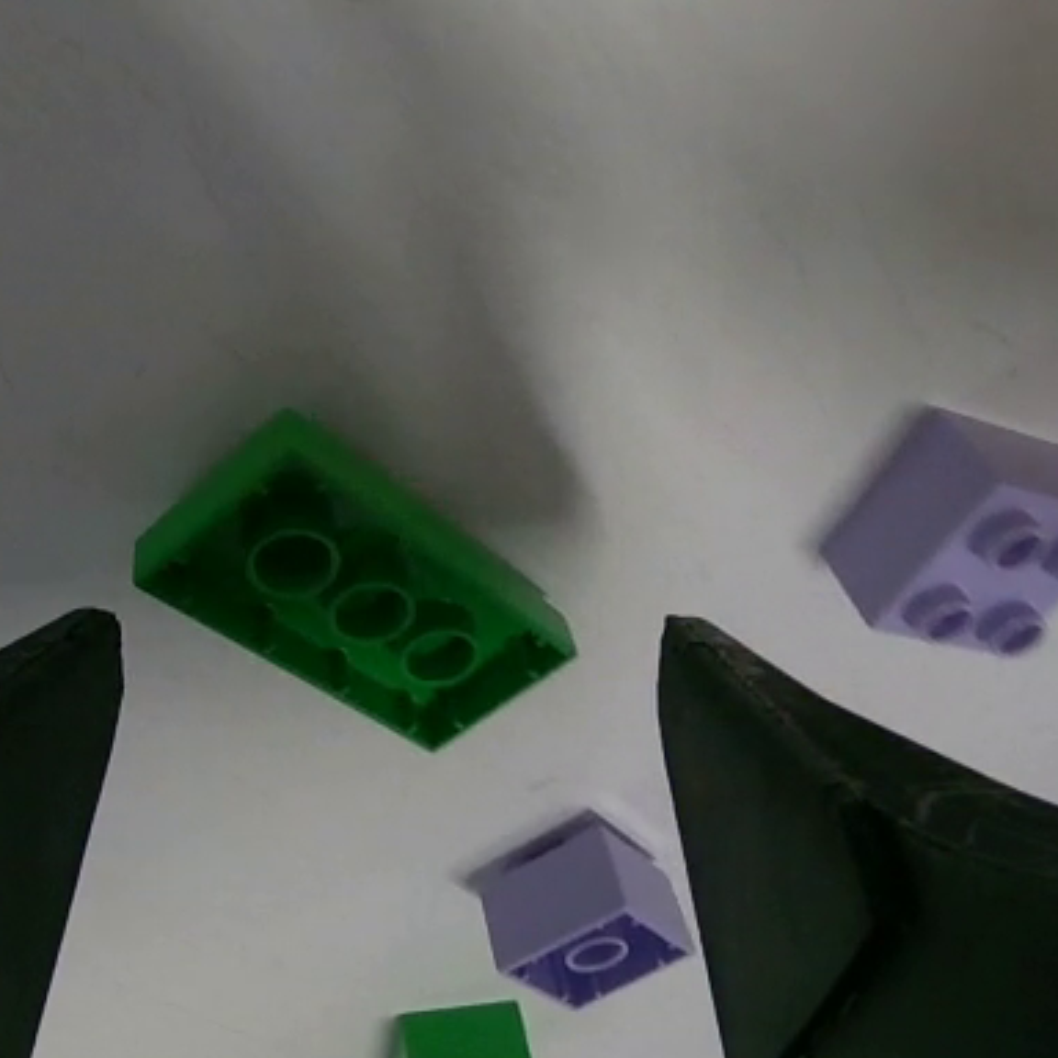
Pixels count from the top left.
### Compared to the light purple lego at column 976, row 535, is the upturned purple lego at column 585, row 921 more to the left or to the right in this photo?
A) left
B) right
A)

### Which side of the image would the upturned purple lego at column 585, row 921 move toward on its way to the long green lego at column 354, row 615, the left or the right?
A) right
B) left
B)

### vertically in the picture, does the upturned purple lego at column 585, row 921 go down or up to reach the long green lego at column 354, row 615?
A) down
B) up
B)

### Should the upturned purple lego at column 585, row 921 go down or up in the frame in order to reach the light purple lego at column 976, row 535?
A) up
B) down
A)

